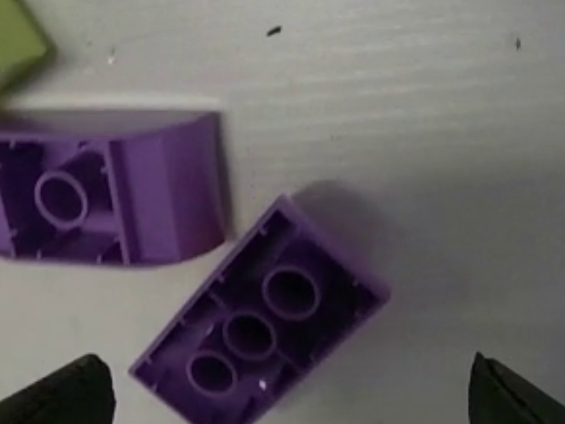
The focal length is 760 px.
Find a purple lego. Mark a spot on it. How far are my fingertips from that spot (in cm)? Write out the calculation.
Where the fingertips would meet: pixel (289, 376), depth: about 14.9 cm
Purple lego: pixel (285, 299), depth: about 17.0 cm
Forward = object depth - fingertip depth = 17.0 - 14.9 = 2.1 cm
Right of the fingertips: about -0.2 cm
Down from the fingertips: about -1.5 cm
Total distance = sqrt(forward^2 + right^2 + down^2) = sqrt(2.1^2 + (-0.2)^2 + (-1.5)^2) = 2.6 cm
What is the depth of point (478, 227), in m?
0.17
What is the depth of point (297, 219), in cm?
15.6
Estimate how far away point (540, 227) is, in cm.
16.8
